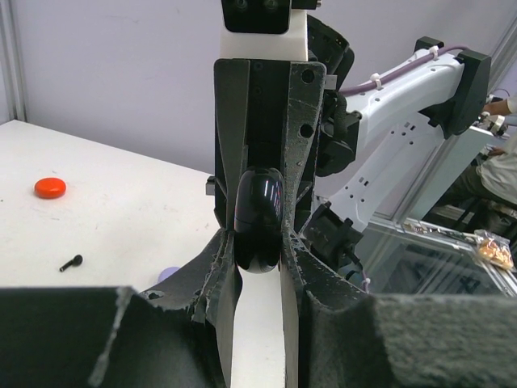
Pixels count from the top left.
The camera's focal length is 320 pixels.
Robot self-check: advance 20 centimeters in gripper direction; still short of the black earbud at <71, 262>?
No
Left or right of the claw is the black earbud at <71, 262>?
Left, I think.
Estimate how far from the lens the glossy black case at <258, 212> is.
I'd estimate 12.6 centimeters.
